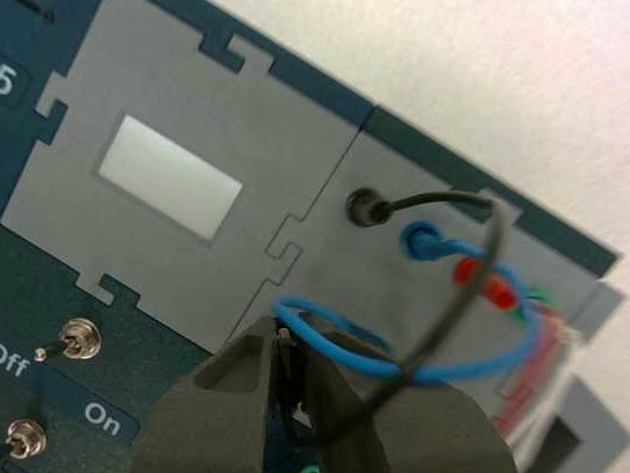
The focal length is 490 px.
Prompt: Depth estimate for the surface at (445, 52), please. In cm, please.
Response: 17.8

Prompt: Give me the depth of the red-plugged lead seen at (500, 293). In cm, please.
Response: 18.6

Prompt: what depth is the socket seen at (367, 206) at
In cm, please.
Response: 17.8

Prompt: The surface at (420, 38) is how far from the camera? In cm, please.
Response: 17.7

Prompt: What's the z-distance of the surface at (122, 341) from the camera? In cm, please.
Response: 18.8

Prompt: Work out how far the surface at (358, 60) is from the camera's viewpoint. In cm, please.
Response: 17.8

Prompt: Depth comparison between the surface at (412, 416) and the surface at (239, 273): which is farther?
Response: surface at (239, 273)

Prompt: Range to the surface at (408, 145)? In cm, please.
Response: 17.8

